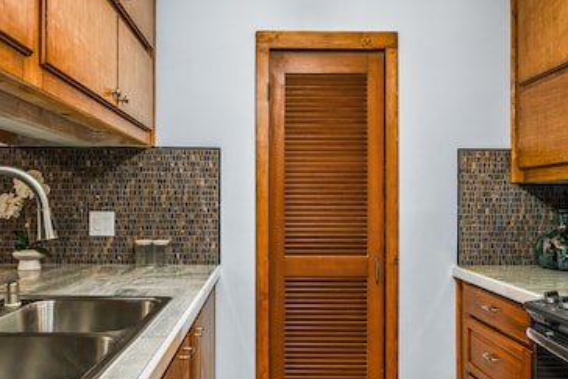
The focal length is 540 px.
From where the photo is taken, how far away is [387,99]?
2.78 m

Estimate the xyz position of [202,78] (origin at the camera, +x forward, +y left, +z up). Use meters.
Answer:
(2.75, 0.42, 0.57)

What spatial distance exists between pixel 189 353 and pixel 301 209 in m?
1.21

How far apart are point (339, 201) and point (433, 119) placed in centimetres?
64

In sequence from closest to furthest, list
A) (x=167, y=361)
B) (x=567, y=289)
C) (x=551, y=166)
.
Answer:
(x=167, y=361) < (x=567, y=289) < (x=551, y=166)

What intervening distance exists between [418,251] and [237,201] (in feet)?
3.16

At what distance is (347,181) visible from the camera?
278 cm

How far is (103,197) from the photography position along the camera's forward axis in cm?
270

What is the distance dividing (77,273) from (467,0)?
7.67ft

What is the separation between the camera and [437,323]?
9.06 ft

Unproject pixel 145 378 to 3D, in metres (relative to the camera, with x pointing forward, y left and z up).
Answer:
(0.99, 0.26, -0.35)

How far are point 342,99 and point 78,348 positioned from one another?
1.90m

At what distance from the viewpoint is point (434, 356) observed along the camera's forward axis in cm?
275

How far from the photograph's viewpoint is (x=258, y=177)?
9.01 ft

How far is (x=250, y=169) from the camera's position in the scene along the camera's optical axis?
109 inches

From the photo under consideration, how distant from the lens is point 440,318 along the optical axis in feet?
9.06

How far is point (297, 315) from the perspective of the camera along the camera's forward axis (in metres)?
2.77

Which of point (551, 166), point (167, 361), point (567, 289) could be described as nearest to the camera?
point (167, 361)

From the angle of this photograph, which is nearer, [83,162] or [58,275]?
[58,275]

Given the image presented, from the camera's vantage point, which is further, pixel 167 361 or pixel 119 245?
pixel 119 245

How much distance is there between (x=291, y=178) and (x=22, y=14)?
1.71 meters

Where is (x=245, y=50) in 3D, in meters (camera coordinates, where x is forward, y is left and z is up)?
(2.76, 0.20, 0.71)
